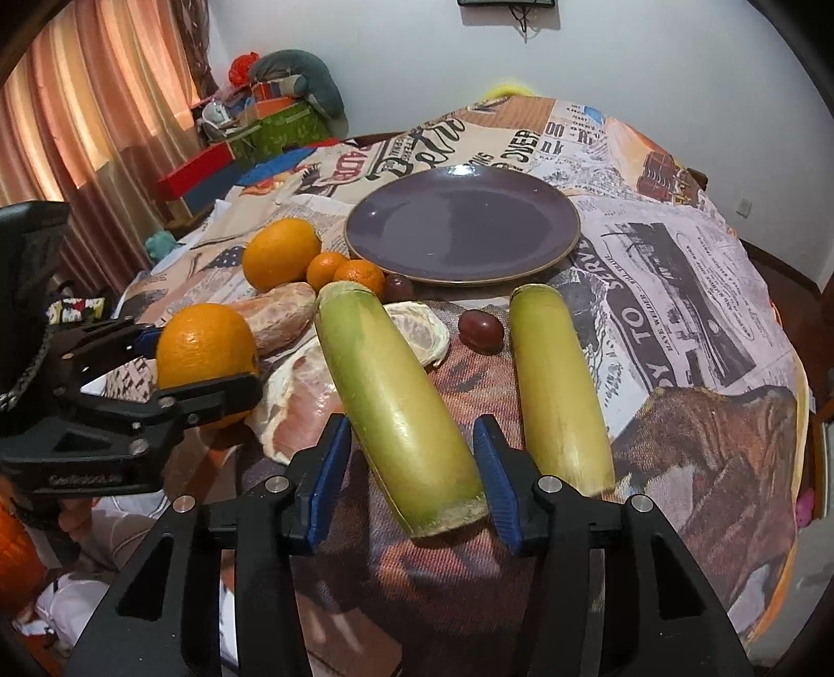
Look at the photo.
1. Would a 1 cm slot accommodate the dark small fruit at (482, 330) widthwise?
no
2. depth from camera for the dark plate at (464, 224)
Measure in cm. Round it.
The dark plate at (464, 224) sits about 25 cm away.
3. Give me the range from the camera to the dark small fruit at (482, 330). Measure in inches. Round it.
Its depth is about 7 in.
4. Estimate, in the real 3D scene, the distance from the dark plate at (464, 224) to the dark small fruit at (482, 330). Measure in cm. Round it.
Estimated: 13 cm.
